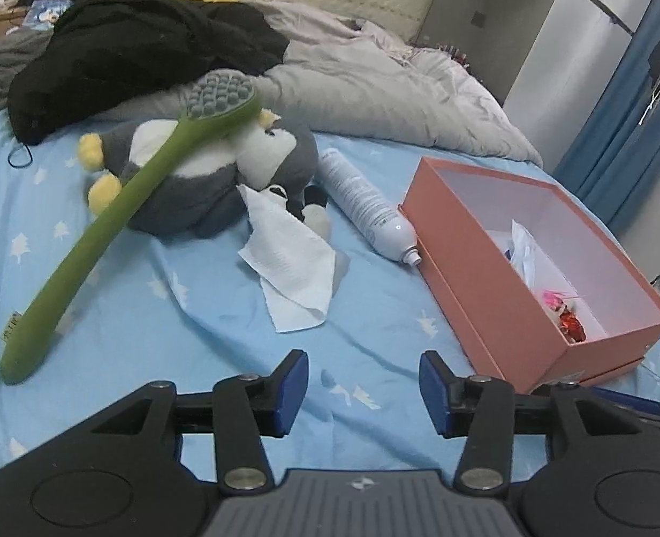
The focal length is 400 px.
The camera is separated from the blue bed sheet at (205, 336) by 37.2 centimetres.
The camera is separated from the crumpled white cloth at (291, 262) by 44.5 centimetres.
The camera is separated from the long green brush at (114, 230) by 35.5 centimetres.
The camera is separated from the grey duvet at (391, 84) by 81.4 centimetres.
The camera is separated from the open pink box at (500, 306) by 39.6 centimetres.
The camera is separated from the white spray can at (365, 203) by 54.8 centimetres.
